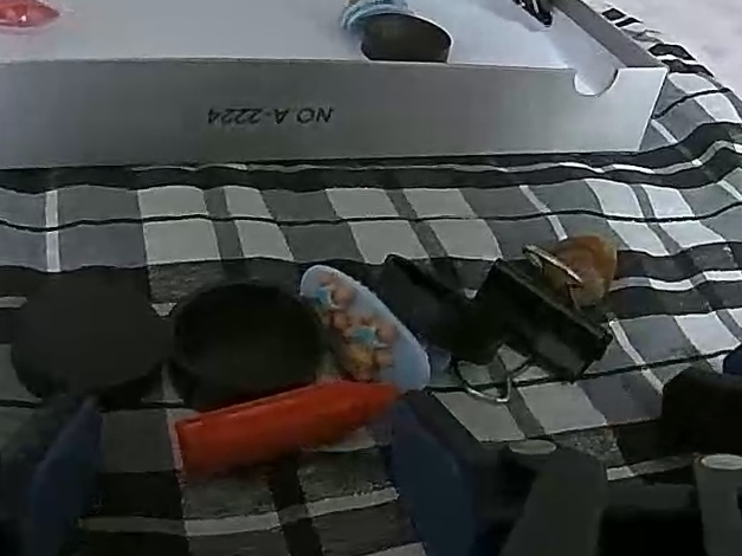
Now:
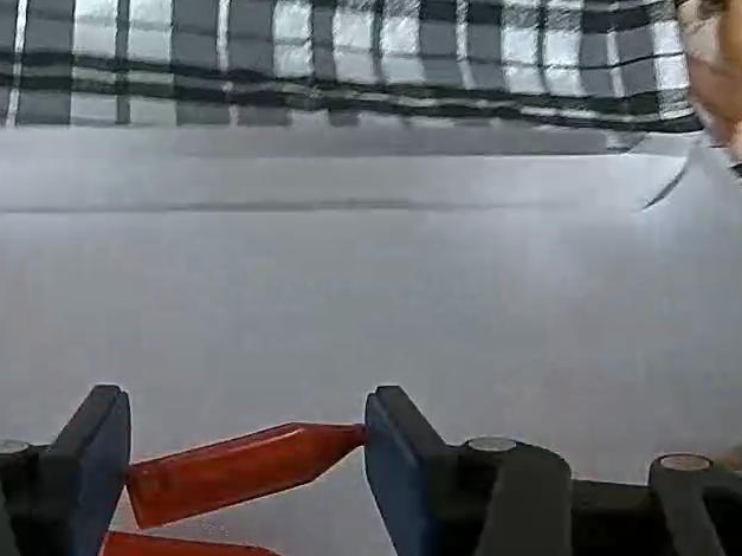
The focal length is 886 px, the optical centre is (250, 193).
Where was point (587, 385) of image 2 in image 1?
out of view
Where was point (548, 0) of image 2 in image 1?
out of view
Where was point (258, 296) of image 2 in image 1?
out of view
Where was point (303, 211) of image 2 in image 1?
out of view
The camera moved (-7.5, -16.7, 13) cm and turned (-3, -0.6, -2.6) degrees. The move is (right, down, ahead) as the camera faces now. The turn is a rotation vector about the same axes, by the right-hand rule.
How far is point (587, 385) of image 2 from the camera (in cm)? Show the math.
In image 1: out of view, so can't triangulate
Estimated depth ≈ 24.3 cm
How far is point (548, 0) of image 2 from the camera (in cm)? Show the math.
In image 1: out of view, so can't triangulate
Estimated depth ≈ 40.2 cm
